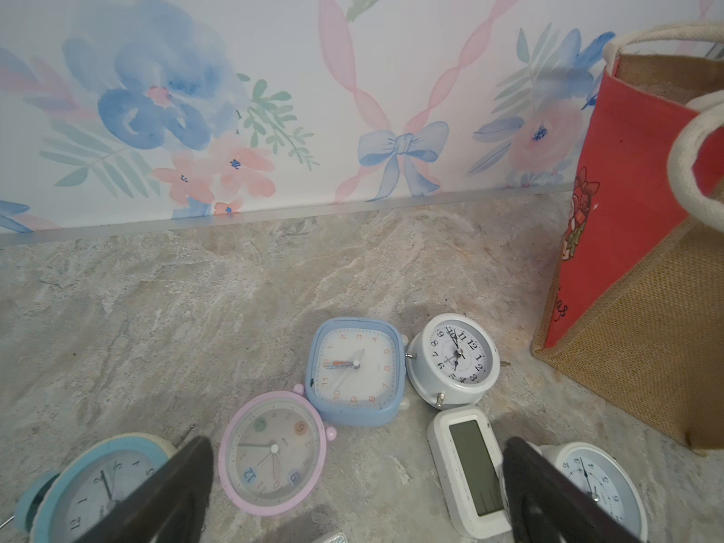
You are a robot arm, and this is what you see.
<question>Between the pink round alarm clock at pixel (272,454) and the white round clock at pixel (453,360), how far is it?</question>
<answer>Around 182 mm</answer>
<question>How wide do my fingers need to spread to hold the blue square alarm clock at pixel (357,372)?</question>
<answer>Around 89 mm</answer>
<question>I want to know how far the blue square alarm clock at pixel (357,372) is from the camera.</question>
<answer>Around 282 mm</answer>
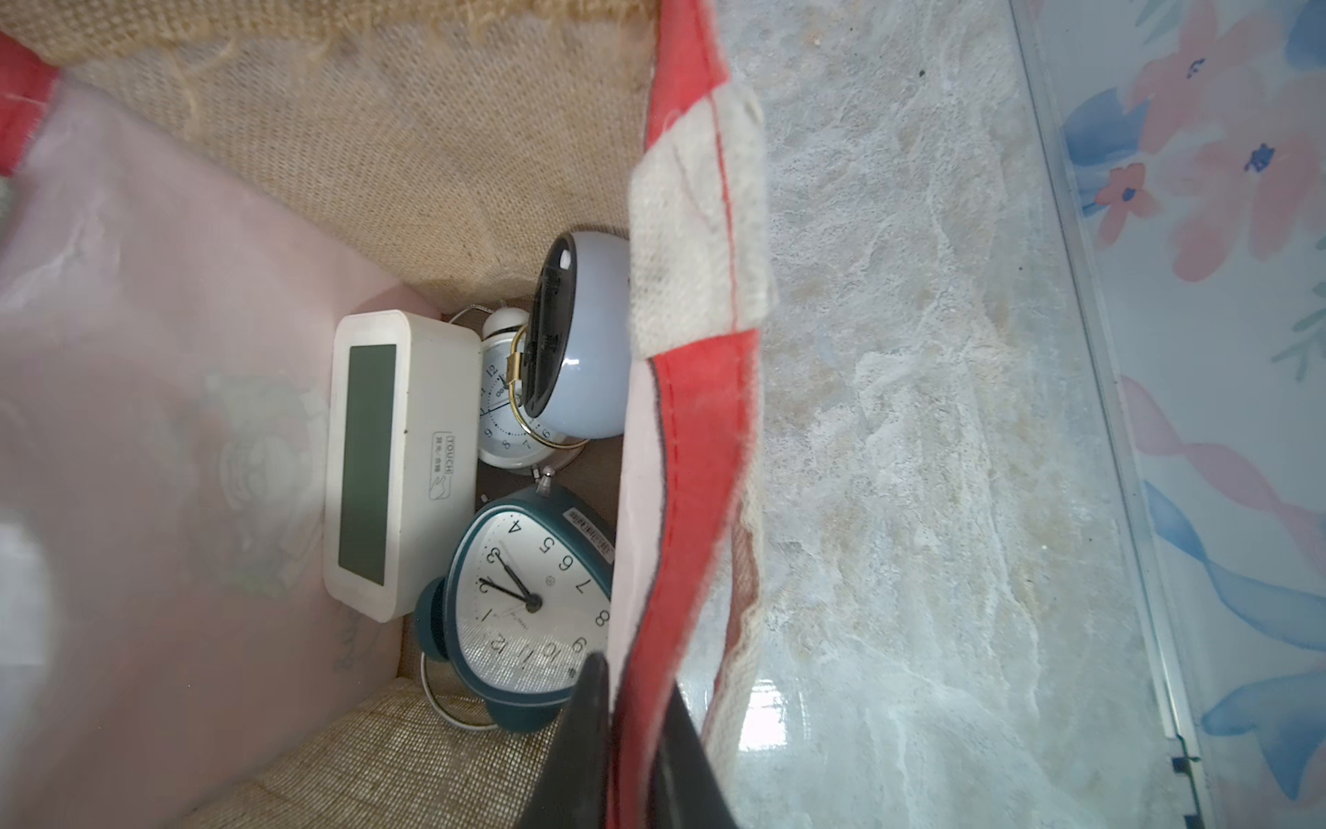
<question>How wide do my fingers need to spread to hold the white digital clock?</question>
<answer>Around 79 mm</answer>
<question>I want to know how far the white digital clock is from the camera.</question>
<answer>Around 234 mm</answer>
